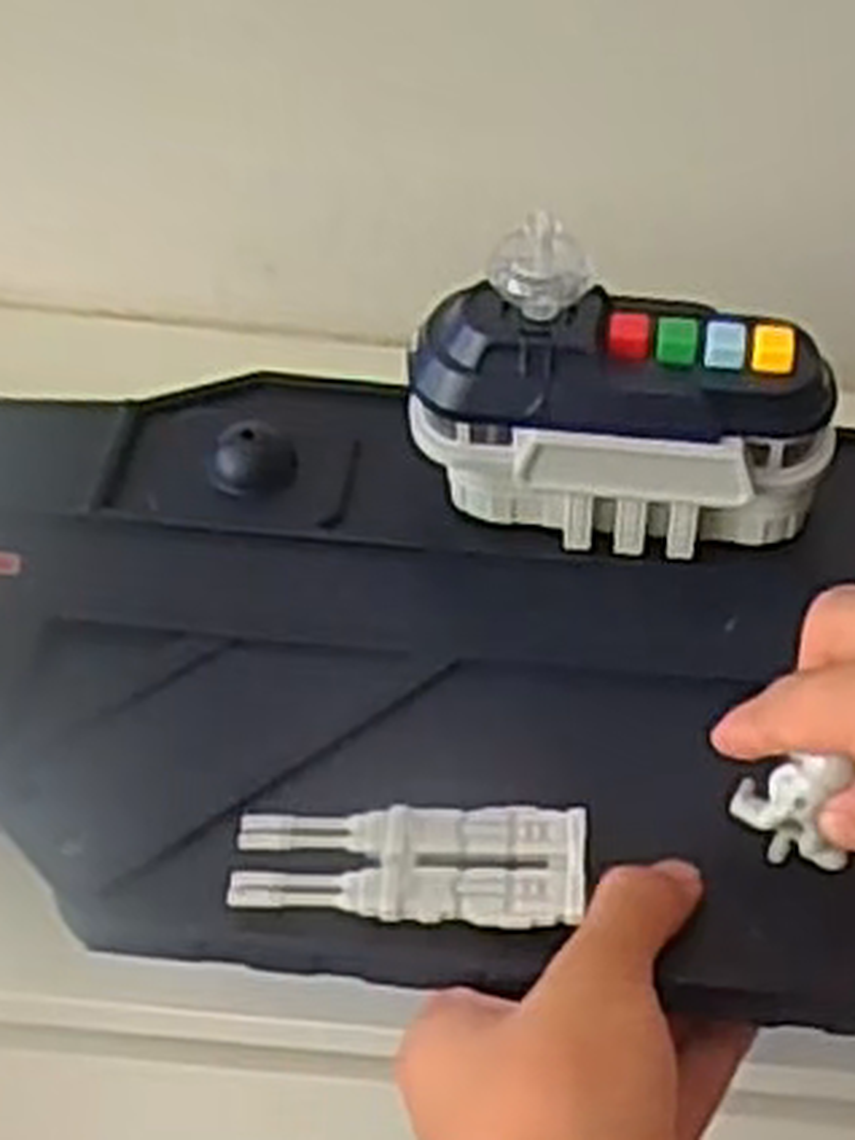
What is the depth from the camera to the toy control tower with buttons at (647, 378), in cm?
48.2
